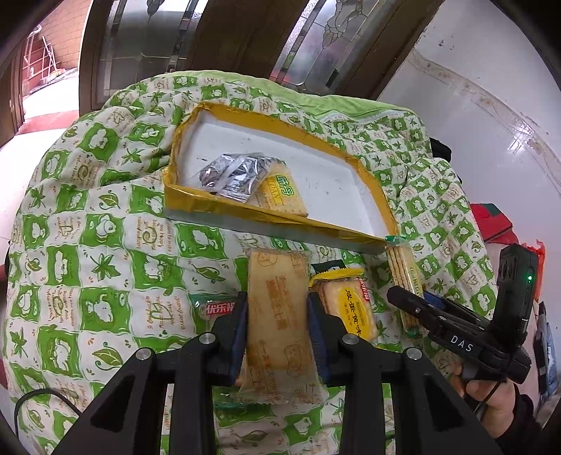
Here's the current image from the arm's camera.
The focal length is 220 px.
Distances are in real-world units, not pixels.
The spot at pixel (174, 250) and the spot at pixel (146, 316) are 6.2 cm apart.
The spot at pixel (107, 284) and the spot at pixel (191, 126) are 21.3 cm apart.
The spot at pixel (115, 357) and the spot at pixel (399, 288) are 24.6 cm apart.
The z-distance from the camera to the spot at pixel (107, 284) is 12.6 cm.
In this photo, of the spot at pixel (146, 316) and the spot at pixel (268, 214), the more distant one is the spot at pixel (268, 214).
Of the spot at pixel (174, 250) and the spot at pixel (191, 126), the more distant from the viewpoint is the spot at pixel (191, 126).
